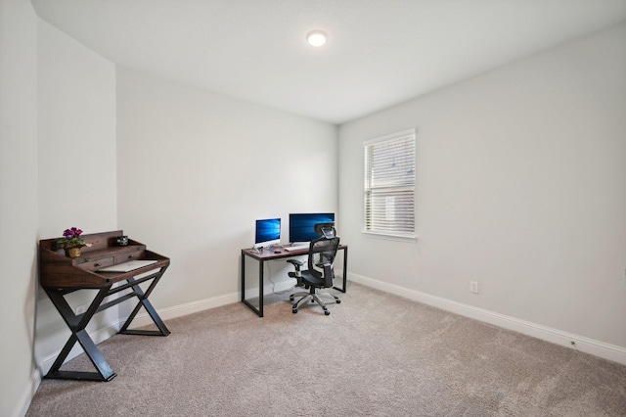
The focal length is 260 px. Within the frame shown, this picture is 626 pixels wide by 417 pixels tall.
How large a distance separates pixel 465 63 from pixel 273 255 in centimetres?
281

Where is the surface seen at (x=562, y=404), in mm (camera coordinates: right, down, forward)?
(1581, 1241, 1646)

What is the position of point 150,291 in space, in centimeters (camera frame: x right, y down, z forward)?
(-152, 77, 243)

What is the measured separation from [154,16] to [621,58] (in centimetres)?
356

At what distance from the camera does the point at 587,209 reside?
2184mm

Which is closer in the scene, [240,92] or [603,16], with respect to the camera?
[603,16]

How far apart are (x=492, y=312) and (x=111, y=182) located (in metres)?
4.04

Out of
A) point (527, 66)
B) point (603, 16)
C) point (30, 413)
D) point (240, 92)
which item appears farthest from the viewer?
point (240, 92)

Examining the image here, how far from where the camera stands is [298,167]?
4.00 metres

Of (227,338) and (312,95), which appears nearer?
(227,338)

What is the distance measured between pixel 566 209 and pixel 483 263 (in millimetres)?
873

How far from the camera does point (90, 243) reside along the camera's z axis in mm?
2189

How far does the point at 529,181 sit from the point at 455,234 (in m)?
0.89

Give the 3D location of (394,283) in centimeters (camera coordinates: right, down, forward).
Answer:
(115, 105, 366)

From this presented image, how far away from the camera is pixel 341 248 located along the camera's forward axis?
3662 mm

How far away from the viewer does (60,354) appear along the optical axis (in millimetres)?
1893

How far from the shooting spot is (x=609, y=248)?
2094 mm

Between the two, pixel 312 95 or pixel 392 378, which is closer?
pixel 392 378

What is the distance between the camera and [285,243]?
3861 mm

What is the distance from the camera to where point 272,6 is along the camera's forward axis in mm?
1809

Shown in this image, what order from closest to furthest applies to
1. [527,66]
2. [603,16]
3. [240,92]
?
1. [603,16]
2. [527,66]
3. [240,92]

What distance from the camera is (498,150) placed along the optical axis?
8.75ft

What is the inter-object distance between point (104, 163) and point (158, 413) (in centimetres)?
209
